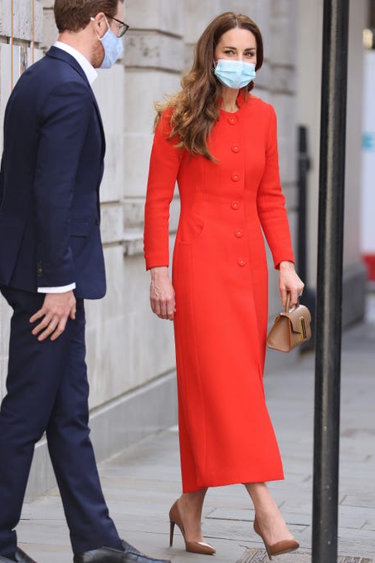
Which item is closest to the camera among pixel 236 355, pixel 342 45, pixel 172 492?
pixel 342 45

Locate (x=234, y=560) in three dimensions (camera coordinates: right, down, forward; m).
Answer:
(0.17, 1.00, 9.99)

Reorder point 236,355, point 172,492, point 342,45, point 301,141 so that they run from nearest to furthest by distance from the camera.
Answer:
point 342,45 → point 236,355 → point 172,492 → point 301,141

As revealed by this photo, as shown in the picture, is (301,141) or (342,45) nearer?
(342,45)

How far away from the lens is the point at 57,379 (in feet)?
28.5

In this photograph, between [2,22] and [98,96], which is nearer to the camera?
[2,22]

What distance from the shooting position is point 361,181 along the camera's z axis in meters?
30.4

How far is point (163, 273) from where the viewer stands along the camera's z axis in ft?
31.8

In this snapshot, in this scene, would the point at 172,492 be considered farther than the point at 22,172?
Yes

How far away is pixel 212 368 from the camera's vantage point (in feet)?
31.9

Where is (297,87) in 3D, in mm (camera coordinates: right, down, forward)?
(947, -1669, 23842)

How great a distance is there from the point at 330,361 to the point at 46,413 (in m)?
1.12

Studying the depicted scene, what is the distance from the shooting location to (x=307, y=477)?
1337 centimetres

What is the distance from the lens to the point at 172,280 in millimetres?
9898

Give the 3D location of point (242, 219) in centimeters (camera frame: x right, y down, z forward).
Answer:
(19, -22, 970)

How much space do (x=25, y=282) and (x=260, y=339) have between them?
5.31ft

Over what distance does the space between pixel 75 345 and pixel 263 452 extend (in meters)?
1.11

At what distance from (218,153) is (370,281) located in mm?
29364

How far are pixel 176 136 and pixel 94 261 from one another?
3.34 ft

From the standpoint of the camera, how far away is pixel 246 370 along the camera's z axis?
31.8 feet

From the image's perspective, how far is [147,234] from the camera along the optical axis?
9.78m

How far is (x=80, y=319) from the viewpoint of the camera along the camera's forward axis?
29.1ft

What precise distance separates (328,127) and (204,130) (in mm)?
1713
